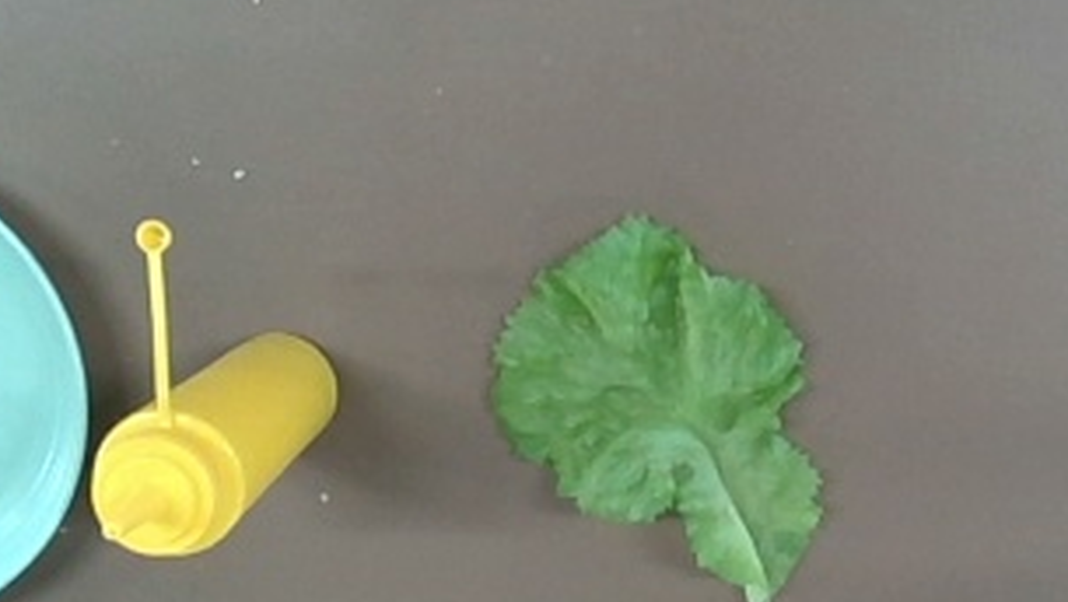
Q1. If someone meant to list the lettuce and the yellow squeeze bottle near (187, 463) from right to left but mistakenly went left to right, which would they name first, the yellow squeeze bottle near (187, 463) or the lettuce?
A1. The yellow squeeze bottle

Q2. Scrolling through this picture from its lower end, which of the lettuce or the yellow squeeze bottle near (187, 463) do you come across first?
A2. The yellow squeeze bottle

Q3. To move the view from the yellow squeeze bottle near (187, 463) over to the lettuce, should the frame pan right or left?
A3. Right

